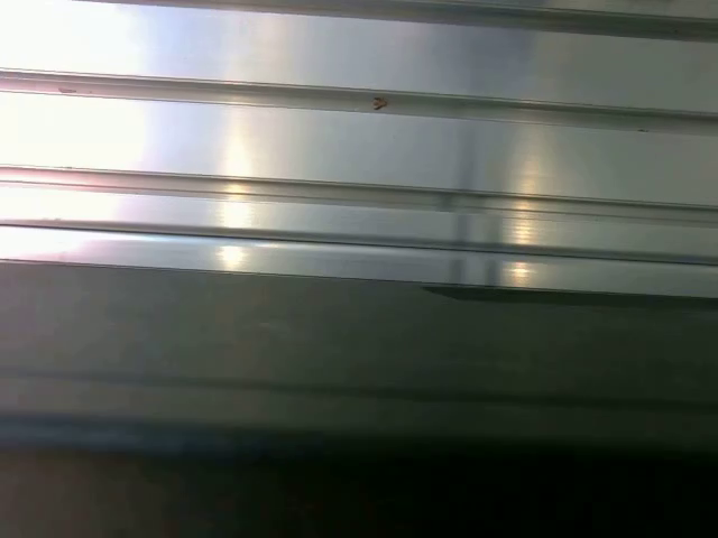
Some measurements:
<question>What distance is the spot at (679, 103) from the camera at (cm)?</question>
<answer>The camera is 20 cm from the spot at (679, 103).</answer>
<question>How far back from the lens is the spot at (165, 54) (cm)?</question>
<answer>Somewhere near 19 cm.</answer>
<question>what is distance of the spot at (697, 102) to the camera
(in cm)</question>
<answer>20 cm.</answer>
